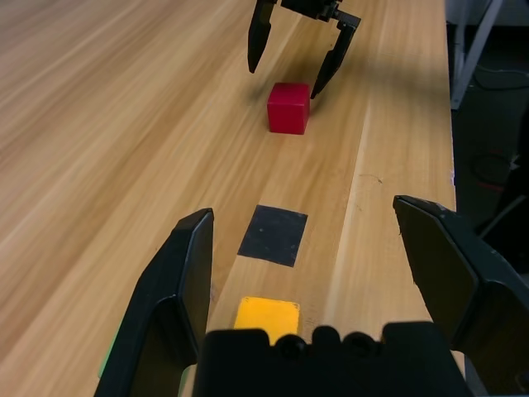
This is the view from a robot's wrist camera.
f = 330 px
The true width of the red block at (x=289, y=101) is 0.045 m.
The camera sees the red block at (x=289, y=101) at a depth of 0.349 m.
